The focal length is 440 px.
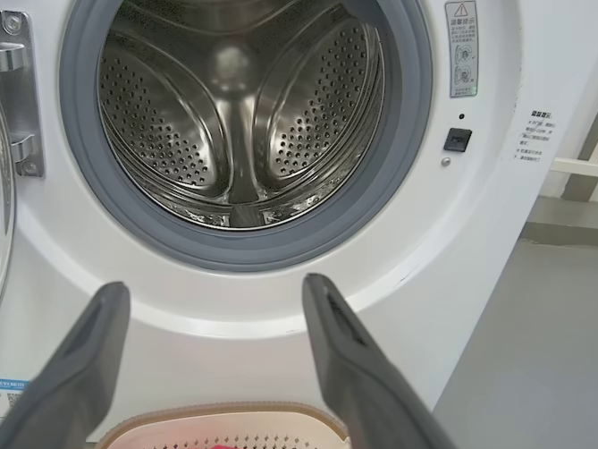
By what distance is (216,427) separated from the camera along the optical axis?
1.568 feet

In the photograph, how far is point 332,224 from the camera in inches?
17.29

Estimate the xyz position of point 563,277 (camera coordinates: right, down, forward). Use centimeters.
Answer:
(64.3, 13.0, 118.9)

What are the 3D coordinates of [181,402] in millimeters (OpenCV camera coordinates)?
(-134, 206, 498)

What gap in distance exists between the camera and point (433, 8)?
361 mm

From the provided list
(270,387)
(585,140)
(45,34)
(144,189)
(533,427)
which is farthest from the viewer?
(585,140)

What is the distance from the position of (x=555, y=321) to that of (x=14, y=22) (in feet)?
3.59

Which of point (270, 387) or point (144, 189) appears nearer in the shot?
point (144, 189)

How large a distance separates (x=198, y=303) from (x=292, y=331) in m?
0.10

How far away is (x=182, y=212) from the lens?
416 millimetres

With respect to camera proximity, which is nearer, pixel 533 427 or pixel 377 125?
pixel 377 125

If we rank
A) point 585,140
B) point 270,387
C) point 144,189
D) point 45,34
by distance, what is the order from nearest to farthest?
point 45,34 → point 144,189 → point 270,387 → point 585,140

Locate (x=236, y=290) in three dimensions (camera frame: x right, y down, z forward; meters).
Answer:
(-0.065, 0.069, 0.457)

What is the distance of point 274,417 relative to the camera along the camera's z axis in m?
0.50

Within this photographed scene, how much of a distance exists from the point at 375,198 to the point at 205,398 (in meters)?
0.30

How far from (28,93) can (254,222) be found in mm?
230

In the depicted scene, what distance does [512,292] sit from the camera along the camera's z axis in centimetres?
109.2

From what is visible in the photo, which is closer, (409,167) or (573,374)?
(409,167)

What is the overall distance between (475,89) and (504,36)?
0.05 metres

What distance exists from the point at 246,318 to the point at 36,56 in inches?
12.54

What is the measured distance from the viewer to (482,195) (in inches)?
17.18

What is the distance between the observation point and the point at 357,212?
437 millimetres

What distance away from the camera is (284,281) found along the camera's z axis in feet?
1.52
